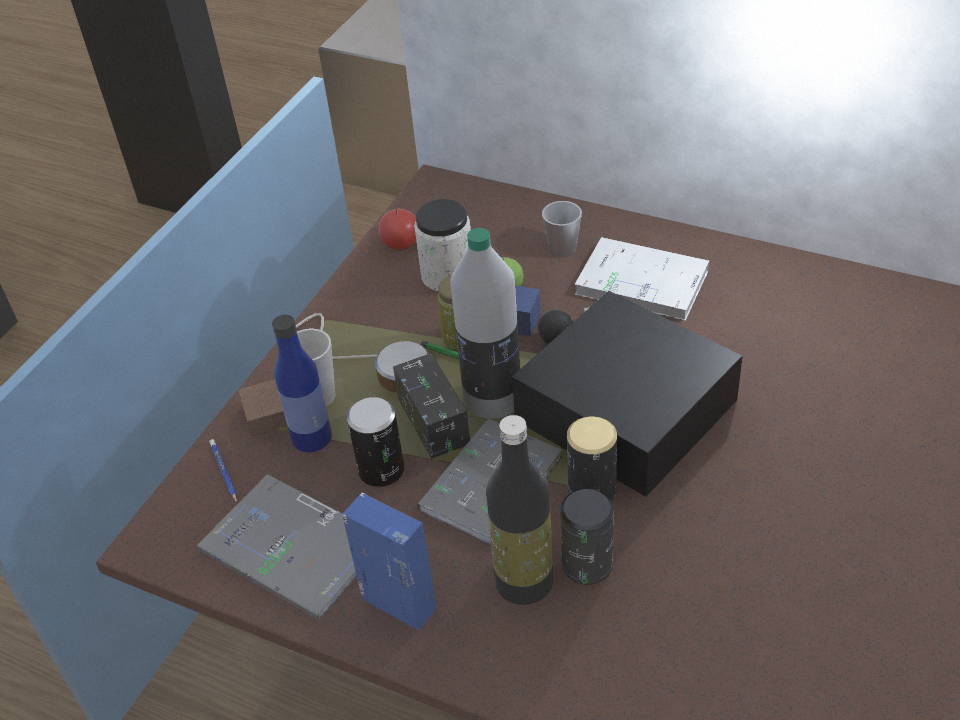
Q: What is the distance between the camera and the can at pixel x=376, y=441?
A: 5.3 ft
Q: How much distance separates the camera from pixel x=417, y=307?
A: 6.4 ft
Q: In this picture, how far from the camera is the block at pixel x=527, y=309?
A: 6.1 ft
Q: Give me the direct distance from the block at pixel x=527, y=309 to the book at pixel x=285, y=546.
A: 1.7 ft
